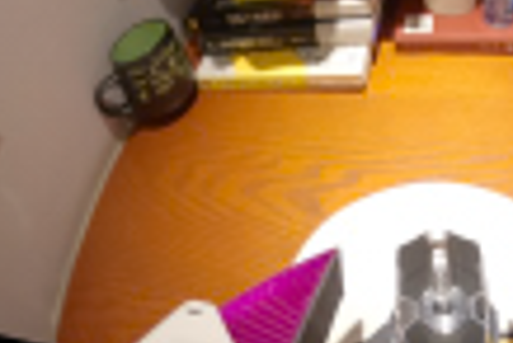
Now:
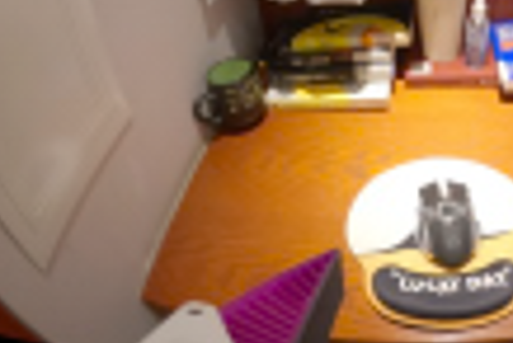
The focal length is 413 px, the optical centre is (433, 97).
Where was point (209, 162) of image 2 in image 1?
[121, 169]
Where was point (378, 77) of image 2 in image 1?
[351, 39]
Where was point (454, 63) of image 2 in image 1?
[468, 18]
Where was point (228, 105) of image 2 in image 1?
[137, 90]
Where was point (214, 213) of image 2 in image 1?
[118, 252]
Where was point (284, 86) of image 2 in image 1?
[221, 56]
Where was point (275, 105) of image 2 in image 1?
[207, 83]
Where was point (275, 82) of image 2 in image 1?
[210, 49]
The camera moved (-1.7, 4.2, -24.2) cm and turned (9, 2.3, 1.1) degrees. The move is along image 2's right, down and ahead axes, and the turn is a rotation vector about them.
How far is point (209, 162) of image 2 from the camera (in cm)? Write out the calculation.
Match in image 1: (121, 169)
Lens distortion: too large to triangulate
Estimated depth ≈ 57.3 cm
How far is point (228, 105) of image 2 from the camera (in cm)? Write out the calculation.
Match in image 1: (137, 90)
Lens distortion: too large to triangulate
Estimated depth ≈ 58.7 cm
